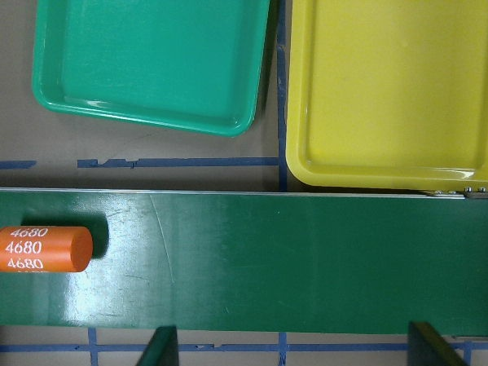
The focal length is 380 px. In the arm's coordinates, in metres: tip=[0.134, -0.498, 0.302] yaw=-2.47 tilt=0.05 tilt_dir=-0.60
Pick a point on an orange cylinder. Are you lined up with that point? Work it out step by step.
Orange cylinder: pixel (35, 248)
Where the gripper would land: (278, 236)
Gap right in the image ≈ -0.238 m
Gap up in the image ≈ -0.001 m
Image right, in the arm's axes = (cos(yaw), sin(yaw)) = (cos(-2.47), sin(-2.47)) = (-0.783, -0.622)
Image up, in the arm's axes = (-sin(yaw), cos(yaw)) = (0.622, -0.783)
Move = gap right * image right + gap up * image up = -0.238 * (-0.783, -0.622) + (-0.001) * (0.622, -0.783) = (0.186, 0.149) m
Target = tip + move = (0.134, -0.498) + (0.186, 0.149) = (0.320, -0.349) m
Distance to move = sqrt(0.186^2 + 0.149^2) = 0.238 m
Lined up (within 0.02 m)? 0.238 >= 0.02, so no
